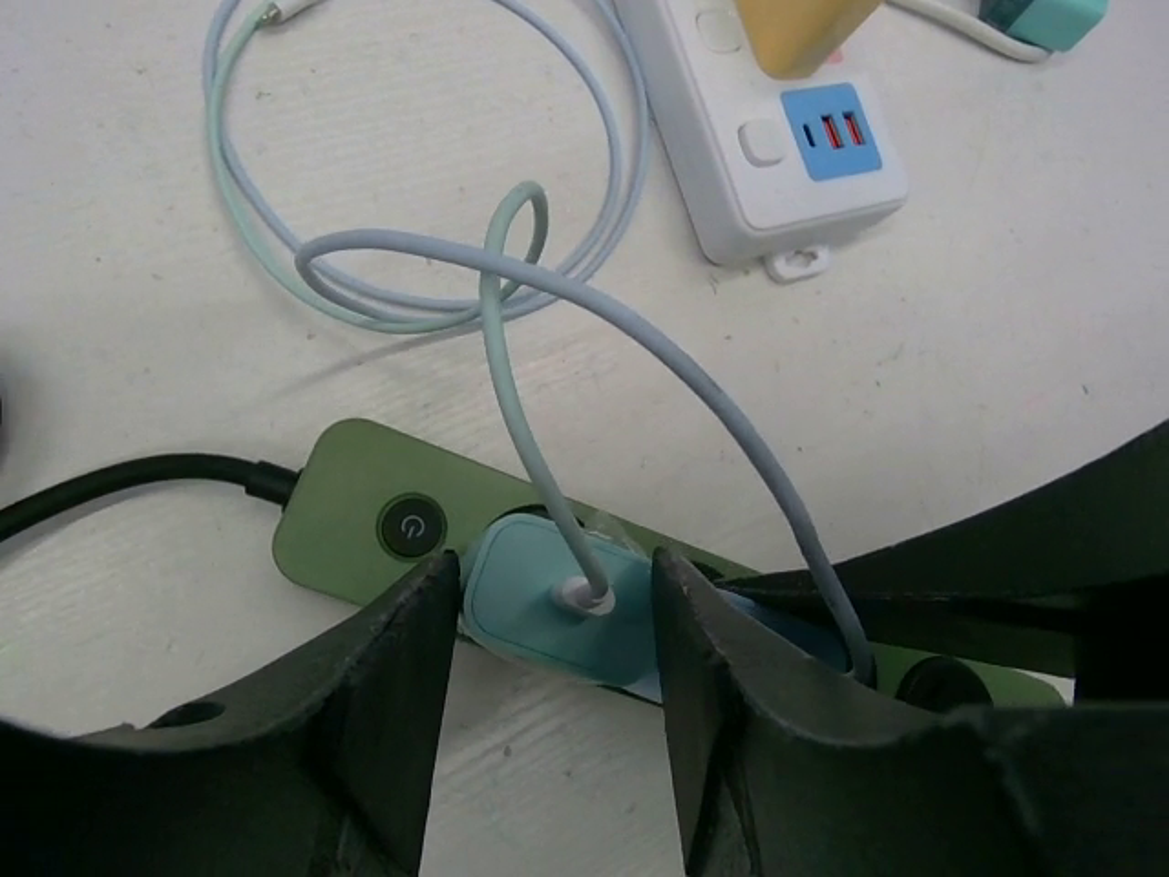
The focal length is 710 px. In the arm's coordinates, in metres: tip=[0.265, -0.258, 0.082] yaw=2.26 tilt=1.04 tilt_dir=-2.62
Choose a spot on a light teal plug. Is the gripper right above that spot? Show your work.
Light teal plug: at (528, 594)
Going straight down, the gripper lands at: (556, 562)
Offset right in the picture: about -0.005 m
Offset up in the picture: about -0.006 m
Picture right, in the arm's axes = (cos(yaw), sin(yaw)) = (cos(2.26), sin(2.26)) = (-0.636, 0.772)
Picture up, in the arm's axes = (-sin(yaw), cos(yaw)) = (-0.772, -0.636)
Move = offset right * picture right + offset up * picture up = -0.005 * (-0.636, 0.772) + (-0.006) * (-0.772, -0.636) = (0.008, 0.000) m
Goal = tip + move = (0.265, -0.258) + (0.008, 0.000) = (0.273, -0.258) m
Distance to move = sqrt(0.008^2 + 0.000^2) = 0.008 m
Lined up (within 0.02 m)? 0.008 < 0.02, so yes
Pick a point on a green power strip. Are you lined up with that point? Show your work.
Green power strip: at (347, 517)
Going straight down, the gripper lands at: (556, 562)
Offset right in the picture: about -0.043 m
Offset up in the picture: about 0.011 m
Picture right, in the arm's axes = (cos(yaw), sin(yaw)) = (cos(2.26), sin(2.26)) = (-0.636, 0.772)
Picture up, in the arm's axes = (-sin(yaw), cos(yaw)) = (-0.772, -0.636)
Move = offset right * picture right + offset up * picture up = -0.043 * (-0.636, 0.772) + 0.011 * (-0.772, -0.636) = (0.019, -0.040) m
Goal = tip + move = (0.265, -0.258) + (0.019, -0.040) = (0.284, -0.298) m
Distance to move = sqrt(0.019^2 + (-0.040)^2) = 0.044 m
Lined up (within 0.02 m)? 0.044 >= 0.02, so no
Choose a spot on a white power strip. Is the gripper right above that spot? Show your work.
White power strip: at (769, 158)
Going straight down, the gripper lands at: (556, 562)
Offset right in the picture: about 0.080 m
Offset up in the picture: about 0.132 m
Picture right, in the arm's axes = (cos(yaw), sin(yaw)) = (cos(2.26), sin(2.26)) = (-0.636, 0.772)
Picture up, in the arm's axes = (-sin(yaw), cos(yaw)) = (-0.772, -0.636)
Move = offset right * picture right + offset up * picture up = 0.080 * (-0.636, 0.772) + 0.132 * (-0.772, -0.636) = (-0.153, -0.022) m
Goal = tip + move = (0.265, -0.258) + (-0.153, -0.022) = (0.112, -0.280) m
Distance to move = sqrt((-0.153)^2 + (-0.022)^2) = 0.155 m
Lined up (within 0.02 m)? 0.155 >= 0.02, so no
